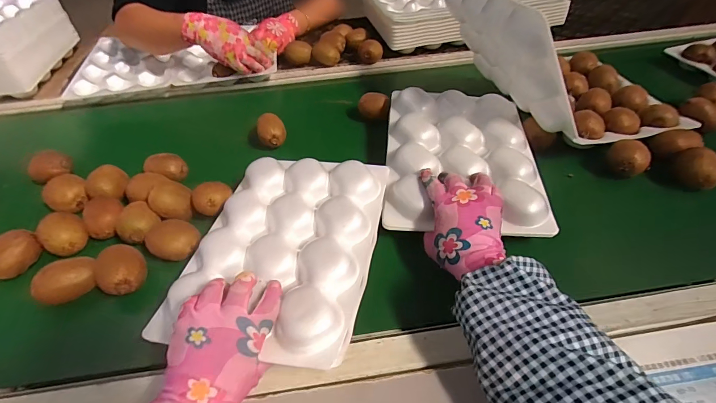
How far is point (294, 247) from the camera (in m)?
0.434
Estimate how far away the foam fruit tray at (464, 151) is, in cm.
55.0
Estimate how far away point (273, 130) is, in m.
0.637
